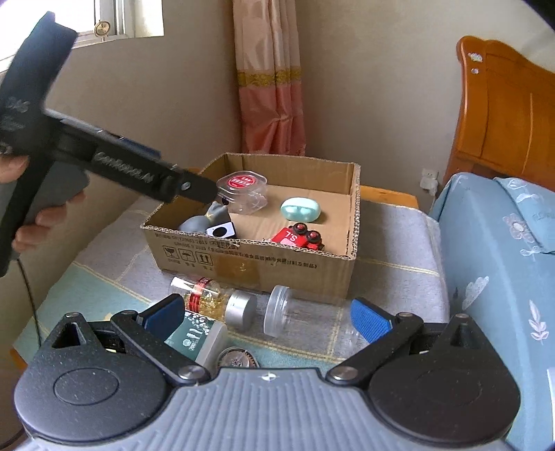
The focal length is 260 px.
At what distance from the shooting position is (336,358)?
0.769ft

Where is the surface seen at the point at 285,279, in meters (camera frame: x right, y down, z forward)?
(0.018, 0.045, 0.272)

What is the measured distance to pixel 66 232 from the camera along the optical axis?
15.04 inches

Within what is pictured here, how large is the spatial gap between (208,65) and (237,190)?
58.1cm

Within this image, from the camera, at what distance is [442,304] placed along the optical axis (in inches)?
10.60

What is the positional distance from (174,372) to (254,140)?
0.98 m

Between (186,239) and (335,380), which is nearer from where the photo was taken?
(335,380)

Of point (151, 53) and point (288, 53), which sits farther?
point (288, 53)

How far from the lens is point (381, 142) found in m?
1.06

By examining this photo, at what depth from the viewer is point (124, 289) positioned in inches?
12.29

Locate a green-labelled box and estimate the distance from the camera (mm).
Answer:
(198, 338), 216 mm

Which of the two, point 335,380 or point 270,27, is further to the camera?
point 270,27

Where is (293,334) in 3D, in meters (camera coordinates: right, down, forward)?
(0.027, 0.103, 0.260)

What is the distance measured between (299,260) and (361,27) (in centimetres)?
110.5

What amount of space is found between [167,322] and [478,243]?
0.79 meters

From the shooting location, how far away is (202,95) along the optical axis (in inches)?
27.79

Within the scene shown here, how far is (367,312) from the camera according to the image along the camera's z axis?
0.362 ft

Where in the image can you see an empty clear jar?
(295, 312)

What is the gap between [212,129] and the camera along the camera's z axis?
81.6cm
